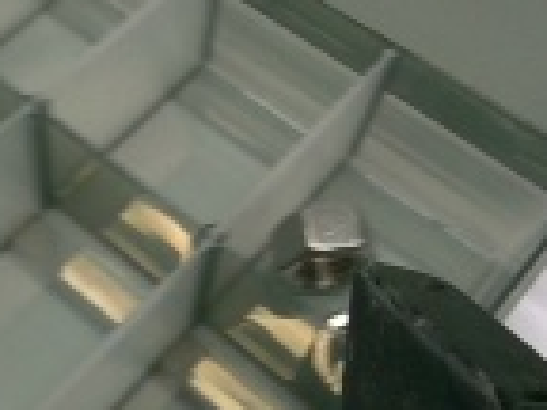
How far from the camera would you say the spot near x=328, y=237 is? Roughly is fine. Answer in a sentence.
=> It's 201 mm away.
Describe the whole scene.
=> A clear plastic box with several compartments fills most of the view, seen at an angle. A dark gripper finger reaches in from the lower right, next to a small shiny metal piece. Gold-coloured patches show on the lower dividers and floors, and the image is rather blurry.
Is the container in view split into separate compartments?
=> Yes, it has dividers.
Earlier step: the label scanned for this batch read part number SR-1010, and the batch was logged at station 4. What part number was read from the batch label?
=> The part number was SR-1010.
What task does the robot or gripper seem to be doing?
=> Picking or placing small parts in a divided box.
